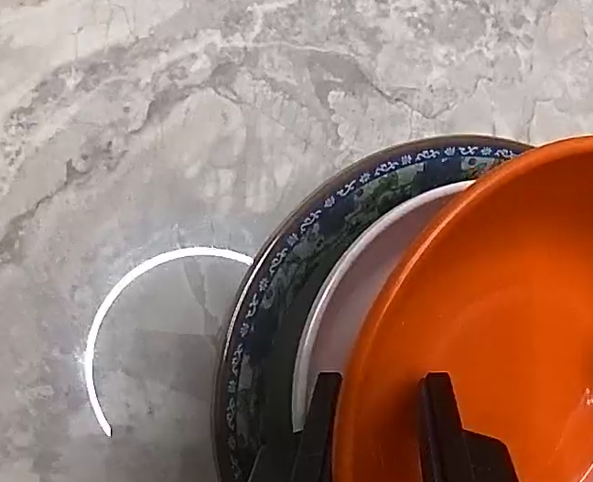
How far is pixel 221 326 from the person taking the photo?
0.578 ft

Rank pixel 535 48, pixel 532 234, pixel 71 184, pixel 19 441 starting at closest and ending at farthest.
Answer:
pixel 532 234 < pixel 19 441 < pixel 71 184 < pixel 535 48

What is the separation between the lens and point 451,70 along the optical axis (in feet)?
0.700

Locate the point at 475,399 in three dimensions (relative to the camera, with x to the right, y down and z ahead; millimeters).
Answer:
(43, 39, 129)

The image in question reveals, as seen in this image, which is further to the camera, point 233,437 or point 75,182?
point 75,182

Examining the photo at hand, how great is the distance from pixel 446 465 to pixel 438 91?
16.2 cm

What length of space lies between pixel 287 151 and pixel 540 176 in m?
0.099

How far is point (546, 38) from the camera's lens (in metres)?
0.228

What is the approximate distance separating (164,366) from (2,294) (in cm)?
5.9

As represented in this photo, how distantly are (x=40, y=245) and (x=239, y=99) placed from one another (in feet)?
0.276

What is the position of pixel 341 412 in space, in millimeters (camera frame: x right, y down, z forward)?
(7, 30, 96)

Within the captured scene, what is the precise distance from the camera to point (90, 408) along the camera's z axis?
0.163m

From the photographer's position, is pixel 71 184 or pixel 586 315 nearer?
pixel 586 315

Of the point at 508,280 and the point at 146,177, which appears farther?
the point at 146,177

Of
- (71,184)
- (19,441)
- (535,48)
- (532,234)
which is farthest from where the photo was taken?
(535,48)

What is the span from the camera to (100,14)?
192mm

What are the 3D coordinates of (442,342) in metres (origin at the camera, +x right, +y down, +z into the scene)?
(0.033, 0.023, 0.125)

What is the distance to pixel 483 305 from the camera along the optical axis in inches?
5.05

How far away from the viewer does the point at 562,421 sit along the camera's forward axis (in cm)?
13.4

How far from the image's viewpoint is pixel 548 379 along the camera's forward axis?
0.133 m

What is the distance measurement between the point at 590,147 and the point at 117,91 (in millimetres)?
152

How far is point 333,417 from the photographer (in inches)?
3.85
